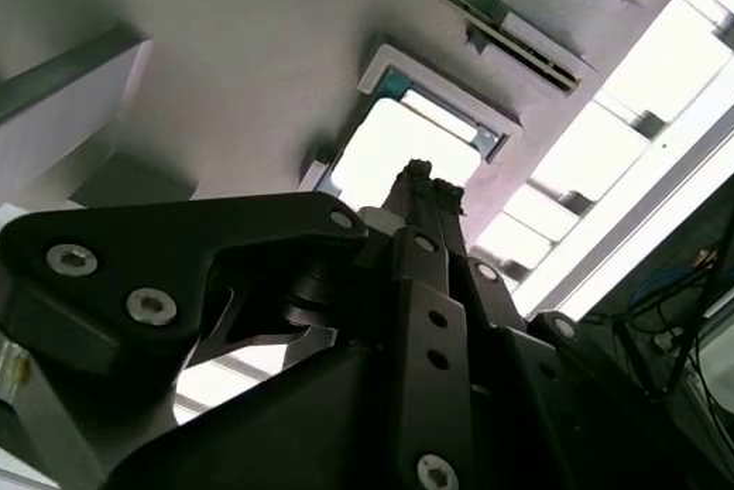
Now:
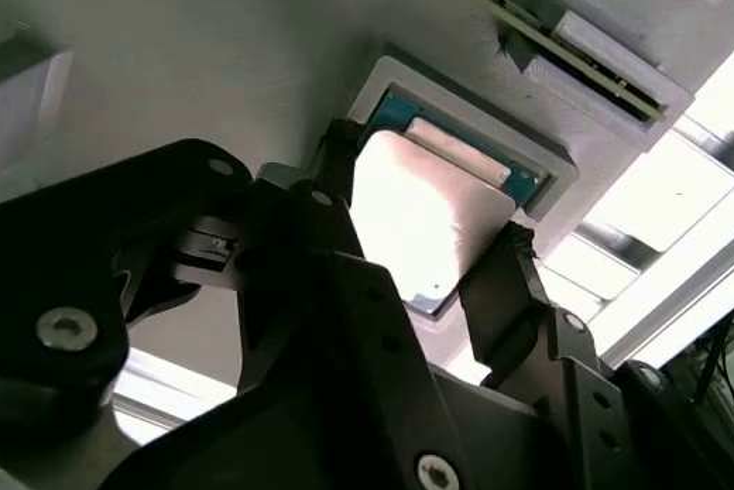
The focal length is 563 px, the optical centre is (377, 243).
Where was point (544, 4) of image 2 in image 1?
[496, 9]
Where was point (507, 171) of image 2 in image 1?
[474, 131]
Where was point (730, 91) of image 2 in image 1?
[637, 75]
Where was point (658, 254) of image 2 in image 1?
[593, 203]
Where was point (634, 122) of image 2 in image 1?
[559, 91]
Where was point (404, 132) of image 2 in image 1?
[400, 99]
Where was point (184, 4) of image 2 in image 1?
[239, 7]
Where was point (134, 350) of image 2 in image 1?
hidden
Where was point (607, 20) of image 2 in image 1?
[543, 21]
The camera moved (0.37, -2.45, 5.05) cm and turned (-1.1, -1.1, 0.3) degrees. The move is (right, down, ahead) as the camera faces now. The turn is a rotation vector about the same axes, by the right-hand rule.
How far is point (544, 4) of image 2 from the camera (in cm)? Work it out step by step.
Match in image 1: (496, 9)
Lens distortion: small
Without the rotation = (496, 9) rotated by (1.1, 1.1, -0.3) degrees = (507, -5)
Disparity in x = 507 - 544 = -37 px
Pixels from centre = 507 - 377 = 130 px
Depth = (focal length · move right - pixels from centre · move ahead) / disparity = (563 · 0.37 - 130 · 5.05) / (-37) = (208.31 - 656.5) / (-37) = -448.19 / (-37) = 12.1 cm
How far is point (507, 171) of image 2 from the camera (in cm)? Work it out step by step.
Match in image 1: (474, 131)
Lens distortion: small
Without the rotation = (474, 131) rotated by (1.1, 1.1, -0.3) degrees = (485, 119)
Disparity in y = 119 - 171 = -52 px
Pixels from centre = 119 - 243 = -124 px
Depth = (focal length · move down - pixels from centre · move ahead) / disparity = (563 · (-2.45) - (-124) · 5.05) / (-52) = (-1379.35 - (-626.2)) / (-52) = -753.15 / (-52) = 14.5 cm
